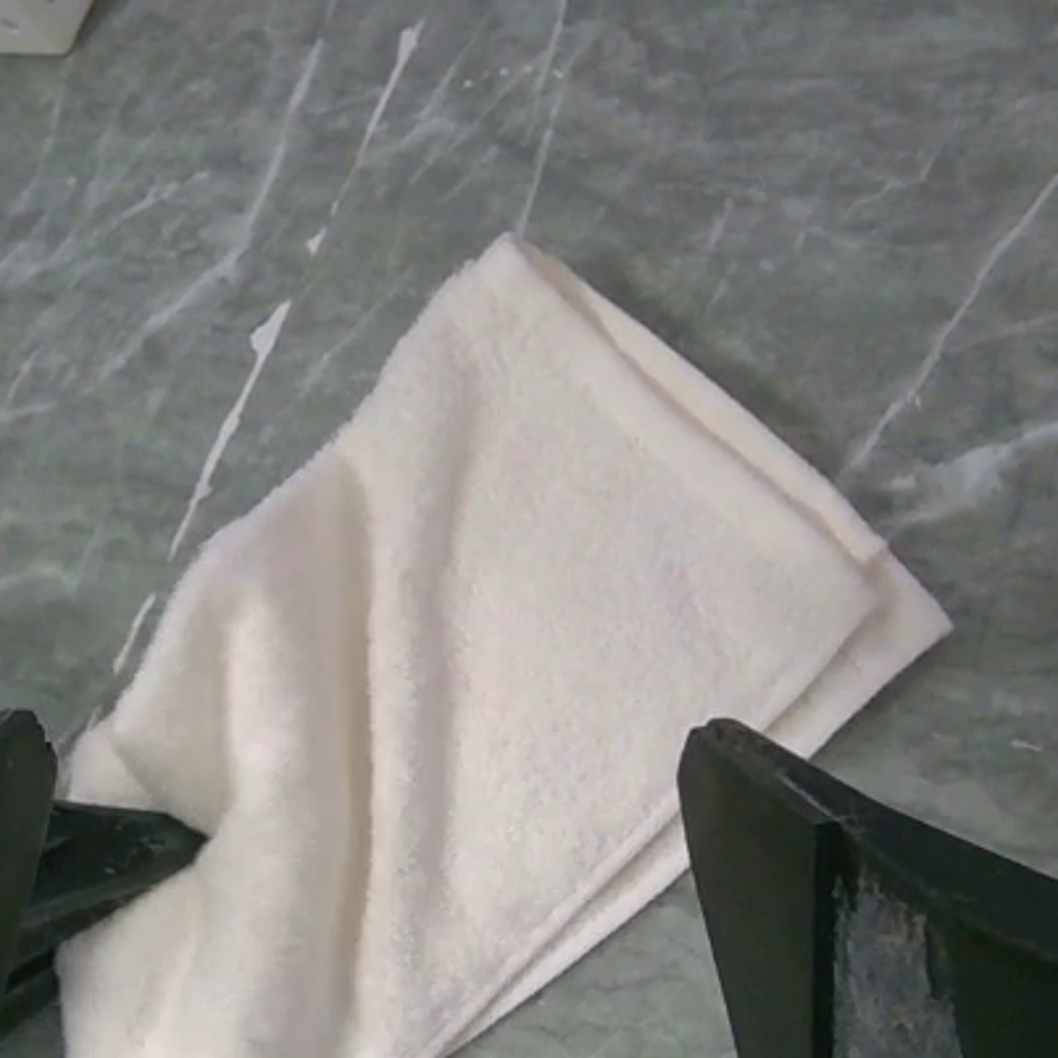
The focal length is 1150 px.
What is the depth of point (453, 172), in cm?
38.9
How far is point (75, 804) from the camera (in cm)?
32.8
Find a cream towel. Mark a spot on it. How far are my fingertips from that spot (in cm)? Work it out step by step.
Where the fingertips would meet: at (363, 744), depth ≈ 14.9 cm
Cream towel: at (554, 572), depth ≈ 31.2 cm
Forward = object depth − fingertip depth = 31.2 − 14.9 = 16.3 cm
Right of the fingertips ≈ 4.6 cm
Down from the fingertips ≈ -2.6 cm
Straight-line distance = √(forward² + right² + down²) = √(16.3² + 4.6² + (-2.6)²) = 17.1 cm
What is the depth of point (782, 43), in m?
0.350
